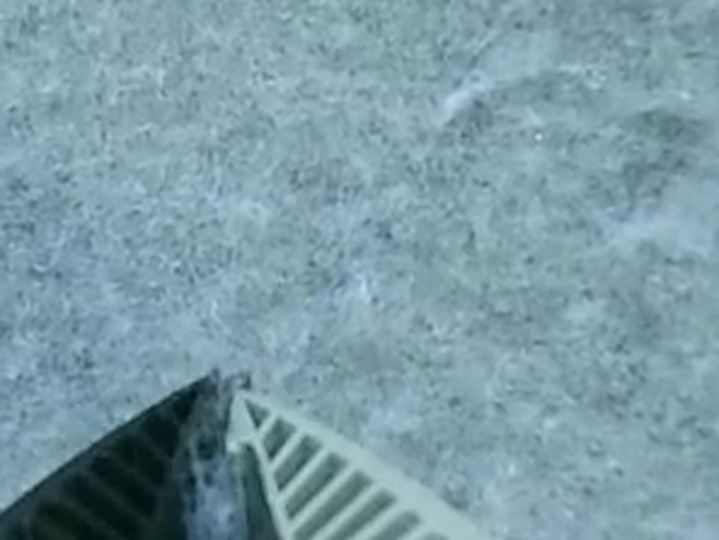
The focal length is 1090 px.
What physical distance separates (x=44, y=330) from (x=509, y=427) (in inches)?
2.55

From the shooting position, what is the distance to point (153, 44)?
145 mm

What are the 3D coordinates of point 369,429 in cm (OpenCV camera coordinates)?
(0.1, 2.2, 14.9)

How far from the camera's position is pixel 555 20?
14.2cm

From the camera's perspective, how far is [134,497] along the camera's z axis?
4.31 inches

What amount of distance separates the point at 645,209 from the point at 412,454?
0.044 m

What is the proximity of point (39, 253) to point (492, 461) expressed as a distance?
68 mm

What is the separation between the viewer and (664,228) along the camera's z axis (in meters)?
0.144

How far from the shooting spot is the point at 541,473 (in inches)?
5.82

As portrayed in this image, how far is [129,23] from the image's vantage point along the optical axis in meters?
0.145

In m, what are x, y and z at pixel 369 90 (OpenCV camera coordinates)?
(0.001, -0.024, 0.144)

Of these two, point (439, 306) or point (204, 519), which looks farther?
point (439, 306)

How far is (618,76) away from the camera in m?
0.142

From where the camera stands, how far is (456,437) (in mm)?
148

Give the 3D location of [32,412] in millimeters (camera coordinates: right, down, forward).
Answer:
(-46, 20, 151)

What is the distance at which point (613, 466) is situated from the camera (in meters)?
0.147

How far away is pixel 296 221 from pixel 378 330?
18 mm

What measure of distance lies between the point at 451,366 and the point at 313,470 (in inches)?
1.53

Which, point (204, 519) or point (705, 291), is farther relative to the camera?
point (705, 291)
